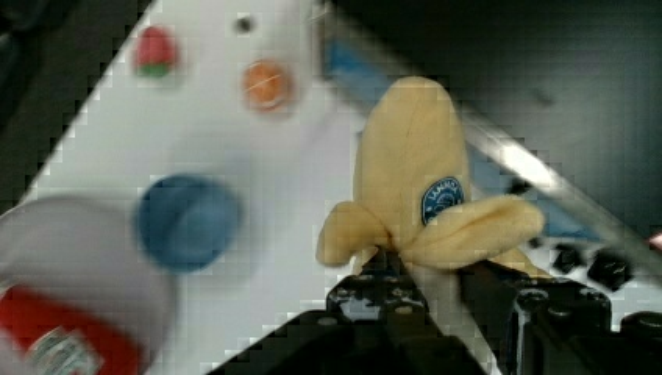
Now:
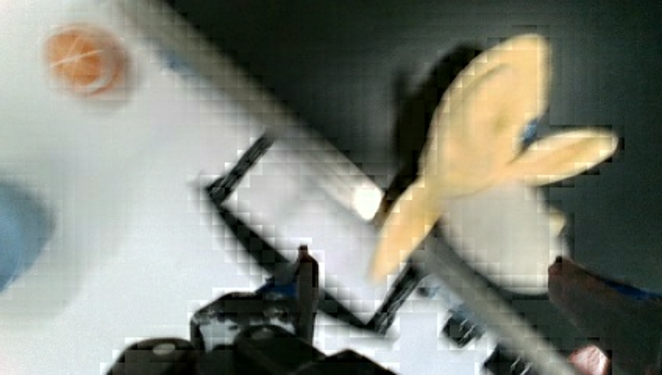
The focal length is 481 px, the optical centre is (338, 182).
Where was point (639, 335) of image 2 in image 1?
on the gripper
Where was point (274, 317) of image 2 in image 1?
on the gripper
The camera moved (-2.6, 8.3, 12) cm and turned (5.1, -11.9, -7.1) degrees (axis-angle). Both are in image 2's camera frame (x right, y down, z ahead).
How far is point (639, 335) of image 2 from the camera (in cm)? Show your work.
Match in image 1: it moves with the camera, so can't triangulate
Estimated depth ≈ 12.1 cm
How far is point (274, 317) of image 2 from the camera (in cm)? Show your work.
Match in image 1: it moves with the camera, so can't triangulate
Estimated depth ≈ 11.3 cm
